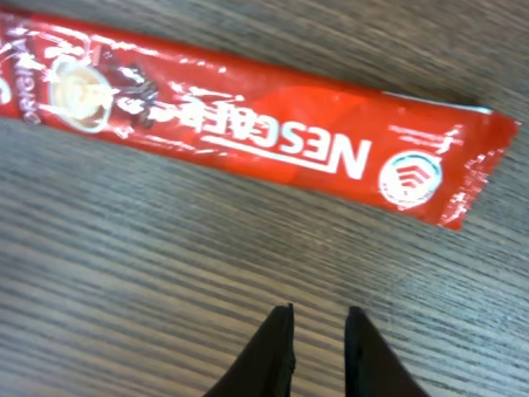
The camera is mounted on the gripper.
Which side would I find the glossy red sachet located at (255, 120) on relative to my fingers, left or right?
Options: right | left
left

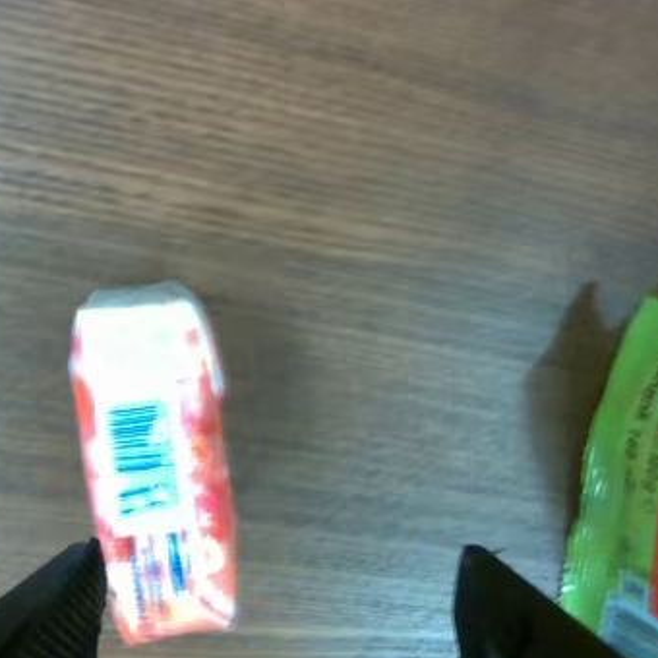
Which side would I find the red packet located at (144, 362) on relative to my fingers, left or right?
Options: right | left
left

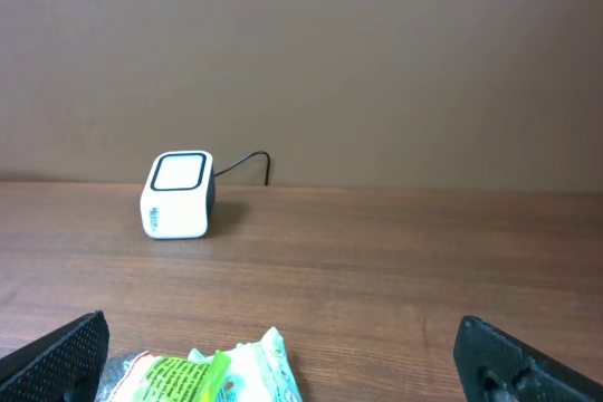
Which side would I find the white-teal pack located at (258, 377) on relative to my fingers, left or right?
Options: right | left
left

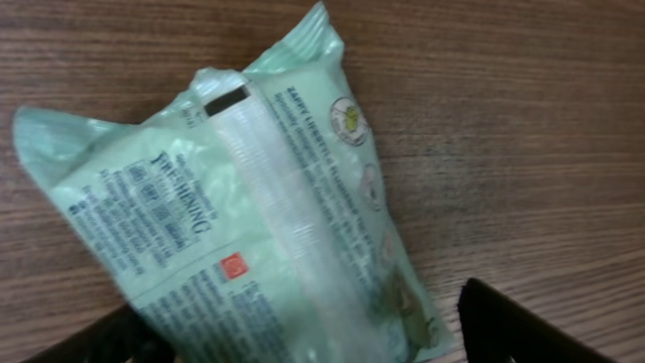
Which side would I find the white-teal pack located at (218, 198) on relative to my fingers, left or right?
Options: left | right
left

